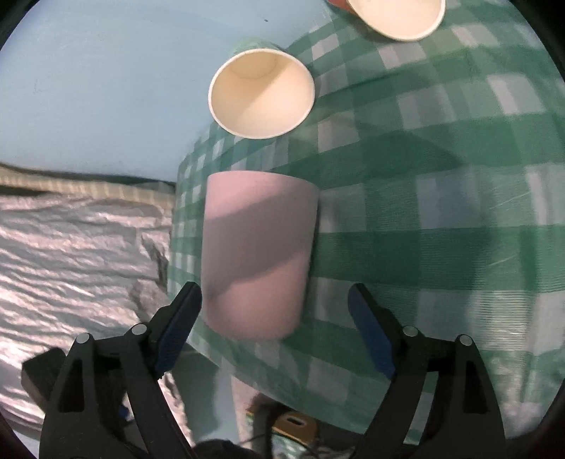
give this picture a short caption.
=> gripper reaching for a pink object
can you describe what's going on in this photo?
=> a dark two-fingered gripper is reaching over a green checked cloth, with a pink cup-like object between its open fingers. a couple of other things with round, cream-coloured faces are further back on the cloth. off to the left there's a pale blue surface and some crinkly silver material.
Which of the two, pixel <313, 333> or the cup near <257, 254>, is further from the camera?
=> Pixel <313, 333> is the more distant one.
